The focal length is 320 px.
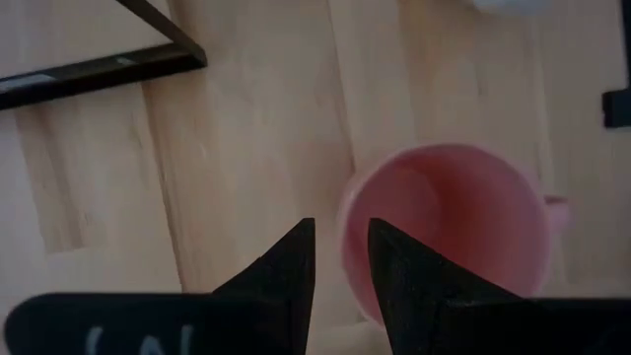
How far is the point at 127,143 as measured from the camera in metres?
0.225

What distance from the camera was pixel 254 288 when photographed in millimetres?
61

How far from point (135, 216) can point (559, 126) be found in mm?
311

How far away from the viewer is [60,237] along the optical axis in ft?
0.751

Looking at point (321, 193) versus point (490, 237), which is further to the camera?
point (321, 193)

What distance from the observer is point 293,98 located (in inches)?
8.81

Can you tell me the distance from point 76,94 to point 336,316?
24.1 cm

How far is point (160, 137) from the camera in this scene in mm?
225

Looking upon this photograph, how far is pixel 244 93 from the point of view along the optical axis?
0.223 metres

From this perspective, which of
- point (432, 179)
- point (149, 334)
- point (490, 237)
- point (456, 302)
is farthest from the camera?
point (432, 179)

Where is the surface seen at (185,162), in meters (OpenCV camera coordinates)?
(-0.094, -0.013, 0.226)

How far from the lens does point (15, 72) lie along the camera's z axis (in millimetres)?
176

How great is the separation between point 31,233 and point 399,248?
273 millimetres

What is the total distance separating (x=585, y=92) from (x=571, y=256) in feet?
0.391

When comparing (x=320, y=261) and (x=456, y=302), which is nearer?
(x=456, y=302)

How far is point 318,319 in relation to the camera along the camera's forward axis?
0.772ft

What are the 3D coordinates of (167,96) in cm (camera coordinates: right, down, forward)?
(-10.6, -5.9, 22.2)

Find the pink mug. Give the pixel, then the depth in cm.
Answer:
[449, 227], 21.5 cm
